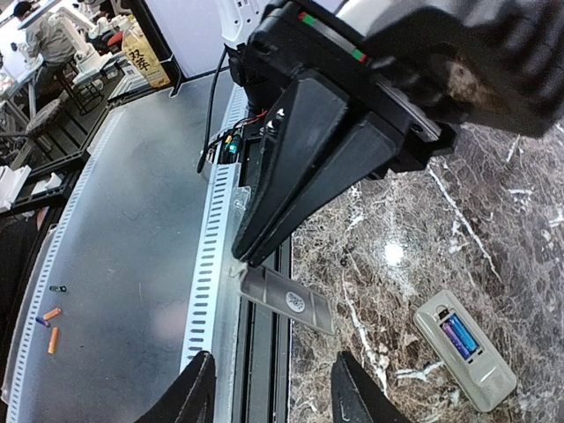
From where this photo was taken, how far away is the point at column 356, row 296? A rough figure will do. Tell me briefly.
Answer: Close to 31 centimeters.
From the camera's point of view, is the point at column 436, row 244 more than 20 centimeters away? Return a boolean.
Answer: True
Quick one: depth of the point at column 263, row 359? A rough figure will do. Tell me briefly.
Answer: Roughly 29 centimeters from the viewpoint.
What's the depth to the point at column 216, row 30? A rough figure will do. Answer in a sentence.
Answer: I'd say 61 centimeters.
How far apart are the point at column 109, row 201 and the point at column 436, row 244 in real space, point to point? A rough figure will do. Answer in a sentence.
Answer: I'd say 54 centimeters.
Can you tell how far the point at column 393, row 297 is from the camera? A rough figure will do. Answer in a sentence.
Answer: The camera is 30 centimeters from the point at column 393, row 297.
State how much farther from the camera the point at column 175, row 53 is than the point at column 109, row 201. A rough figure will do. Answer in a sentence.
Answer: The point at column 175, row 53 is farther by 14 centimeters.
